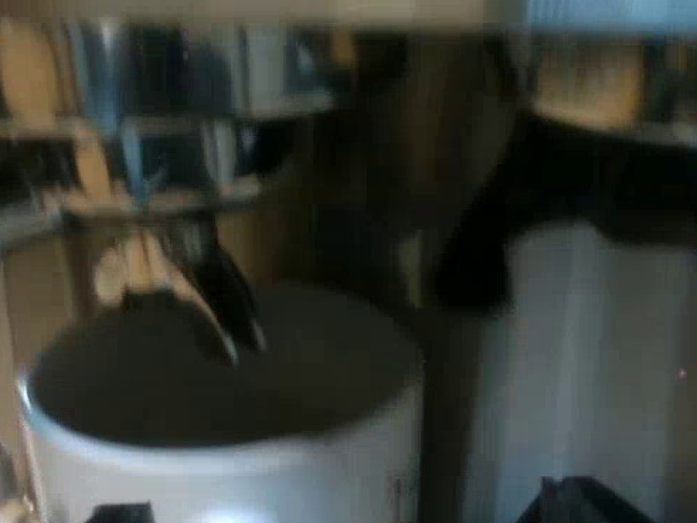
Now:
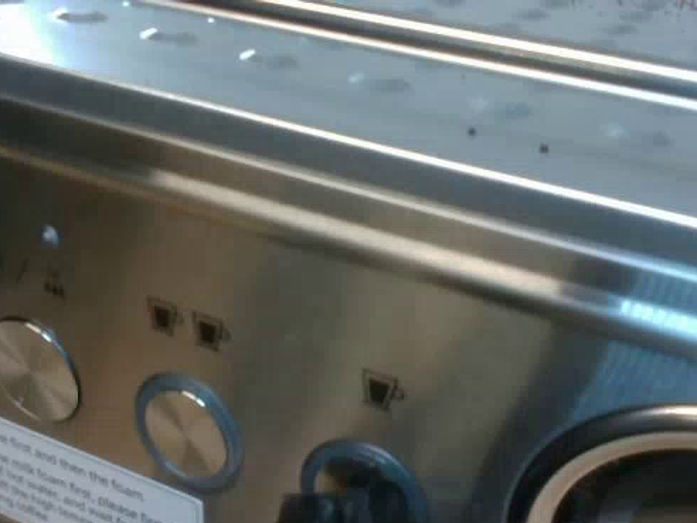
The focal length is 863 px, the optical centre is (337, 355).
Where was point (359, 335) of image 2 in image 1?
out of view
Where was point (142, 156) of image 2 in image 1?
out of view
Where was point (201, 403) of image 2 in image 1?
out of view
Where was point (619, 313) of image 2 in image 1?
out of view
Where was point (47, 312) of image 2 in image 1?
out of view
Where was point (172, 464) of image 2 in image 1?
out of view
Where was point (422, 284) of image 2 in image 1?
out of view
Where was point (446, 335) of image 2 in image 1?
out of view
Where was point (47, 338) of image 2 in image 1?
out of view
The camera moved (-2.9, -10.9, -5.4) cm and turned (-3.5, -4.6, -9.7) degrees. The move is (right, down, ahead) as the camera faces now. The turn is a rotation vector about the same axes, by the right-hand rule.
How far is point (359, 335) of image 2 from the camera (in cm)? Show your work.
Match in image 1: out of view, so can't triangulate
Depth ≈ 11.1 cm
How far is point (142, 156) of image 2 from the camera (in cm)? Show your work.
Match in image 1: out of view, so can't triangulate
Depth ≈ 11.5 cm
